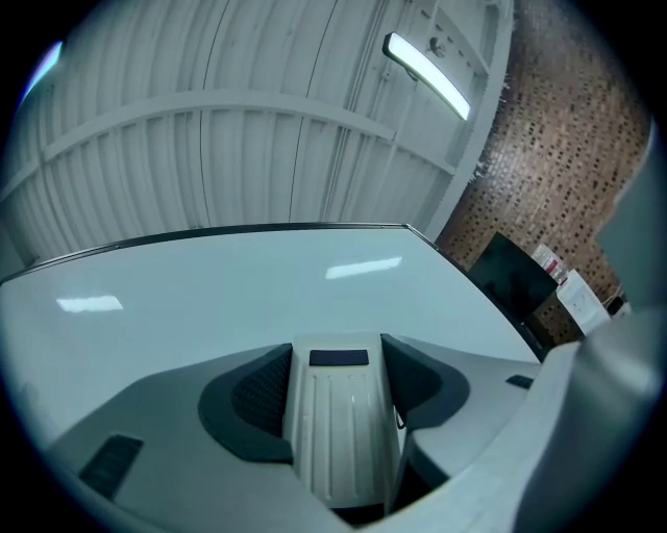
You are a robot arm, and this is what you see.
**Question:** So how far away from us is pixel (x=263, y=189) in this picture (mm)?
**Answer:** About 1068 mm

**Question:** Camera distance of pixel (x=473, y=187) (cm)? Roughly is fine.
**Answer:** About 131 cm

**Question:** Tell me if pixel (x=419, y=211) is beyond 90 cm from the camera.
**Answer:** Yes

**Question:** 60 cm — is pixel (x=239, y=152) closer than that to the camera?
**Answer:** No

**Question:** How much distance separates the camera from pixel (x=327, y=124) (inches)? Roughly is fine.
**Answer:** About 36 in

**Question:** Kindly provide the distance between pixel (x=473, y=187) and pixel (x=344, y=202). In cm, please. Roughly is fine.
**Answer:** About 148 cm

